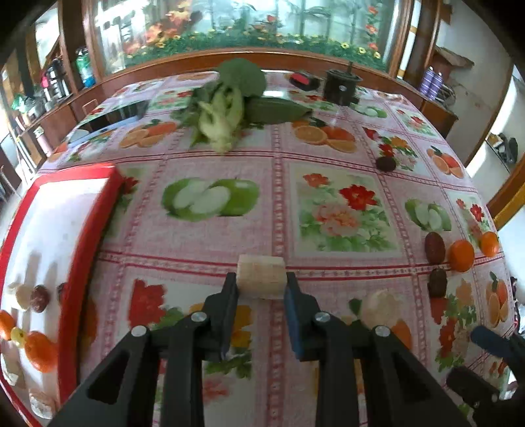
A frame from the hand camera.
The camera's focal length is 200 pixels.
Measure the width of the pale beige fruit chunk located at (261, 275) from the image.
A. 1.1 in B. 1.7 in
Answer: A.
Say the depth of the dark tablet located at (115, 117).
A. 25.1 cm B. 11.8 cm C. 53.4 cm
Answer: A.
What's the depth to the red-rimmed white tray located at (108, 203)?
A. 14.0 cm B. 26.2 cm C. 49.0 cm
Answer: A.
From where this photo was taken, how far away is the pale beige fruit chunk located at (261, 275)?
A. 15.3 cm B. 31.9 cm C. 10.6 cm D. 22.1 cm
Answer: C.
